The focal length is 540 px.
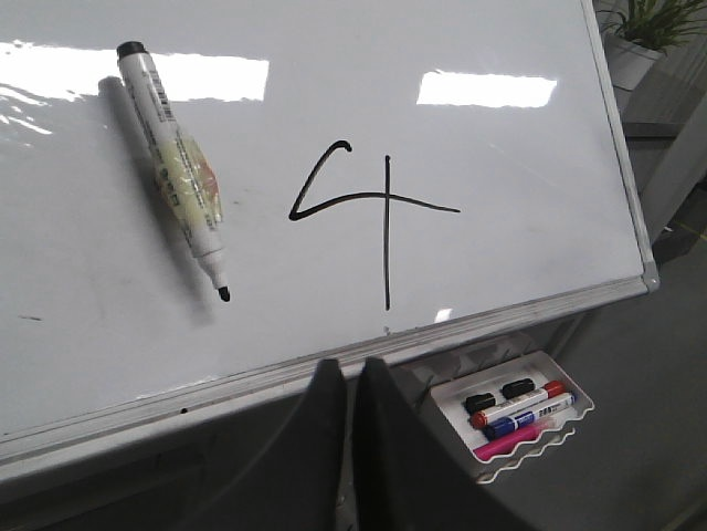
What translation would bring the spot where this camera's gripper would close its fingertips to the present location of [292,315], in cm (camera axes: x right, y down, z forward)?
(-3.5, 0.8, 19.6)

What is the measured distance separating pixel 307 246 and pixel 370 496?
0.836 feet

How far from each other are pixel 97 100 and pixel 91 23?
0.039m

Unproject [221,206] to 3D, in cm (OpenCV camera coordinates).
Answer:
(-7.3, -2.0, 29.8)

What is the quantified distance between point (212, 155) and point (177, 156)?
3.7cm

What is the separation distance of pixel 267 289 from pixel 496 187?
22.7 cm

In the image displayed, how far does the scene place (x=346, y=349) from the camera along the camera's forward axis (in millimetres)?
329

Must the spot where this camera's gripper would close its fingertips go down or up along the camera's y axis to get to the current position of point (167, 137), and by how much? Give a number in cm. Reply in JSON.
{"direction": "up", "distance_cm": 8.4}

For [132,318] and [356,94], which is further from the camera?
[356,94]

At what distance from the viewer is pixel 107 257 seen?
25.9 cm

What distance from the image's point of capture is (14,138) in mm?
243

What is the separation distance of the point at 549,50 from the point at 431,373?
327 millimetres

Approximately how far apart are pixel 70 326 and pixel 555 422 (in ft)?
1.663

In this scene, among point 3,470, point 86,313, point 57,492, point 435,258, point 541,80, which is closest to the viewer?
point 3,470

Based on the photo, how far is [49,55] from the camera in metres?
0.257

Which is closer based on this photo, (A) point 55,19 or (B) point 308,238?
(A) point 55,19

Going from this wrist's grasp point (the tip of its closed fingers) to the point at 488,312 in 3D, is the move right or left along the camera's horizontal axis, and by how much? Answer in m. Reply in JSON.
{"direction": "right", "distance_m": 0.103}

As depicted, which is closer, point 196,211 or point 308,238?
point 196,211

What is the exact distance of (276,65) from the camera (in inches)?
13.15

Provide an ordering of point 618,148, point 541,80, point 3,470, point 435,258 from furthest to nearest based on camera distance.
point 618,148 > point 541,80 > point 435,258 > point 3,470

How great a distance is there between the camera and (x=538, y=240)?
1.532 feet

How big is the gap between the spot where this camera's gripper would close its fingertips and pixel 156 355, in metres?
0.177

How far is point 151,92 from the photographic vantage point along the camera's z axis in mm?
259

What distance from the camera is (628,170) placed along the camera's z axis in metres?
0.578

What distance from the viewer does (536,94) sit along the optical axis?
49.7 centimetres

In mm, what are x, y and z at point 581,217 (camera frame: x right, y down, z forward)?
(213, -25, 512)

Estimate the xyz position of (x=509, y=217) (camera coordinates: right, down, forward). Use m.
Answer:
(0.128, -0.022, 0.449)
